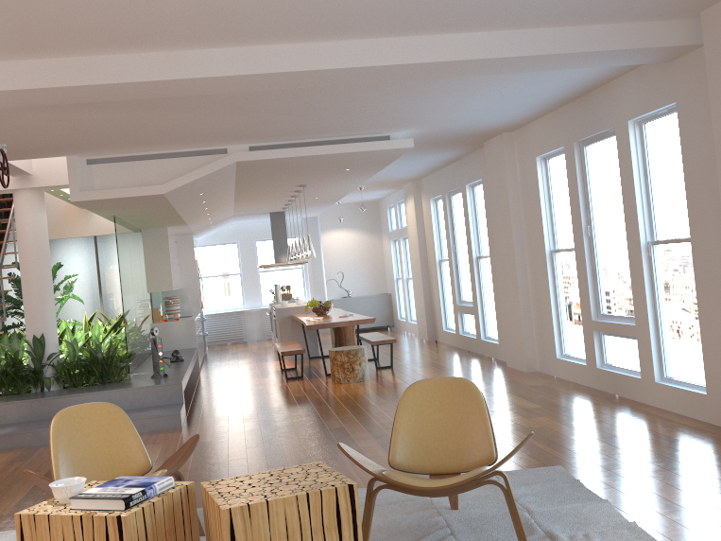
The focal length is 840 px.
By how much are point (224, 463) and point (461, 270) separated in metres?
6.76

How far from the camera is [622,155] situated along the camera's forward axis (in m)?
6.98

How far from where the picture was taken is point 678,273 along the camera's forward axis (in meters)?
6.47

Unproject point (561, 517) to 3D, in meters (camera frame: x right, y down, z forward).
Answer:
(1.02, 1.26, 4.30)

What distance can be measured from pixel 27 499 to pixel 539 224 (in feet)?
18.6

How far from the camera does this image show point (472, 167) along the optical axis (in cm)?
1108

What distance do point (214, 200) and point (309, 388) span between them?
2863mm

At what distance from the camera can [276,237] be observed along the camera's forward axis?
15.5 m

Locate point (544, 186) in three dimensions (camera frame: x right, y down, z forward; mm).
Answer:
(1943, -884, 8863)

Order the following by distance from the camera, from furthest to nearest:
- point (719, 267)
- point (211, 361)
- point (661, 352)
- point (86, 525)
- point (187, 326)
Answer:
point (211, 361), point (187, 326), point (661, 352), point (719, 267), point (86, 525)

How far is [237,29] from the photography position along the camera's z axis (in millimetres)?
4774

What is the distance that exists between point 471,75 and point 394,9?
1271 millimetres

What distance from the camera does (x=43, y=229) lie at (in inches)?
359

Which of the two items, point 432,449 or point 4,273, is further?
point 4,273

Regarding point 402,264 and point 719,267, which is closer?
point 719,267

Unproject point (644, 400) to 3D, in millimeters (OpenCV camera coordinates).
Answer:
(2369, 1081, 7046)

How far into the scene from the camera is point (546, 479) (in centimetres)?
503

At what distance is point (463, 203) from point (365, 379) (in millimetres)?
3094

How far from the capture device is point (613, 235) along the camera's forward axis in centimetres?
746

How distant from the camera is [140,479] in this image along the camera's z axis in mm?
3579

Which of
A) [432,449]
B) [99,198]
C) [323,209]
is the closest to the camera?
[432,449]

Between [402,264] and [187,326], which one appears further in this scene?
[402,264]

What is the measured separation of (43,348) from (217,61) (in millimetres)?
5023
